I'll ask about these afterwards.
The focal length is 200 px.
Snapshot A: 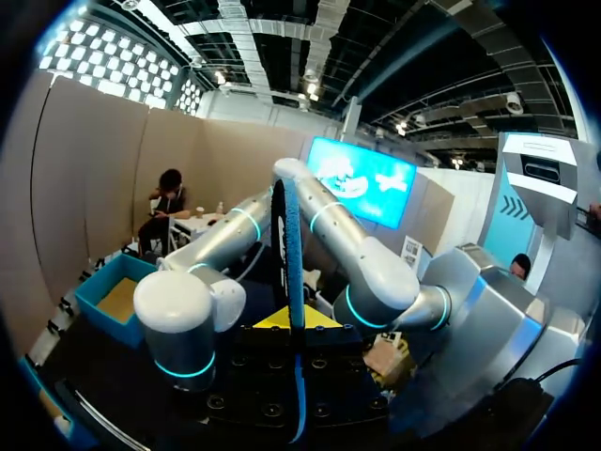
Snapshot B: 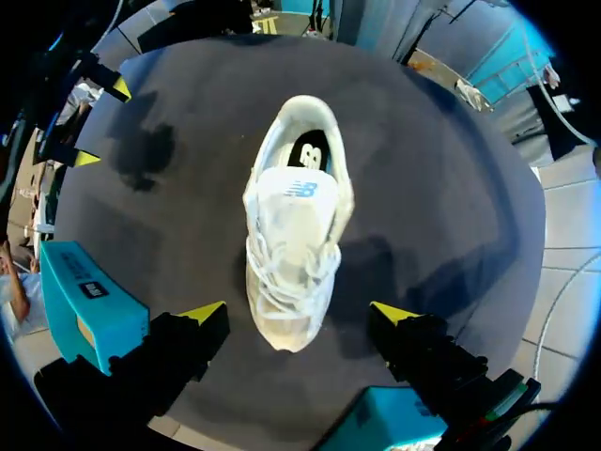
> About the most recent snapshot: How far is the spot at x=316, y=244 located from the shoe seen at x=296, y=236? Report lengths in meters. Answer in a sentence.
Going straight from the spot at x=316, y=244 to the shoe seen at x=296, y=236 covers 0.02 metres.
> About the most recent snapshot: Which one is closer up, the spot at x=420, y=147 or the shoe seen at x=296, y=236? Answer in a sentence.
Weighing the spot at x=420, y=147 against the shoe seen at x=296, y=236 for camera distance, the nearer is the shoe seen at x=296, y=236.
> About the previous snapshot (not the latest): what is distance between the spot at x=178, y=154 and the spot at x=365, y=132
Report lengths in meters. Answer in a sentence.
Taking depth into account, the spot at x=178, y=154 and the spot at x=365, y=132 are 7.17 metres apart.
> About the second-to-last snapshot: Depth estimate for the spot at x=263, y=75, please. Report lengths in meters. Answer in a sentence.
The range from the camera to the spot at x=263, y=75 is 5.17 metres.
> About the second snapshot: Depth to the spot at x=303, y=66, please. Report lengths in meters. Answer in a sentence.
Looking through the camera, the spot at x=303, y=66 is about 0.28 metres away.
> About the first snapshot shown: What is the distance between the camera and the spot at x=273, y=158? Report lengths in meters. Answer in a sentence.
The depth at the spot at x=273, y=158 is 2.15 metres.
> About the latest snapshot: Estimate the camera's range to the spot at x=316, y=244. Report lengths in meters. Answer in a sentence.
The depth of the spot at x=316, y=244 is 0.17 metres.
